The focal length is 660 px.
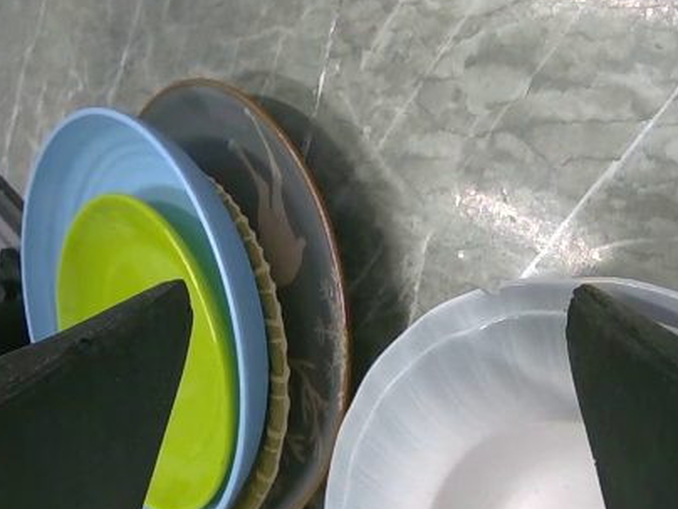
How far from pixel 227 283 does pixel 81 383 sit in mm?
140

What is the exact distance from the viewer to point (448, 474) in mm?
193

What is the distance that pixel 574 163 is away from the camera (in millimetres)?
196

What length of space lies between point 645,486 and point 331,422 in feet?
0.57

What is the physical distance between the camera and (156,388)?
0.14 m

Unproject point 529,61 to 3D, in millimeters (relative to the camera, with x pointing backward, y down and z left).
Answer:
(-204, -62, -61)

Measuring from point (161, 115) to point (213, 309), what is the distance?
12.1 cm

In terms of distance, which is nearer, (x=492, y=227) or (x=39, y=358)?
(x=39, y=358)

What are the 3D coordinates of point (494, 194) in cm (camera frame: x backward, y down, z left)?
(-21.9, -2.0, -5.3)

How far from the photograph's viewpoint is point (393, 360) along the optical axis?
20.3cm

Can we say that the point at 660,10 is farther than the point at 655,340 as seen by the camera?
Yes

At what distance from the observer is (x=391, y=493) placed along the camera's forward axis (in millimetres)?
205

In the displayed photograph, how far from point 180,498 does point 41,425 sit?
234 millimetres

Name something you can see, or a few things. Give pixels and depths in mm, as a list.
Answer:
- blue plate (74, 180): 349 mm
- dark deer plate (276, 214): 289 mm

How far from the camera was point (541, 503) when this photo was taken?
0.20m

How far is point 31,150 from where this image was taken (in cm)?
54.1

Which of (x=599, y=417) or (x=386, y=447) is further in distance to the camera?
(x=386, y=447)

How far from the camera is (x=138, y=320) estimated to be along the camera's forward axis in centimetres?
12.5
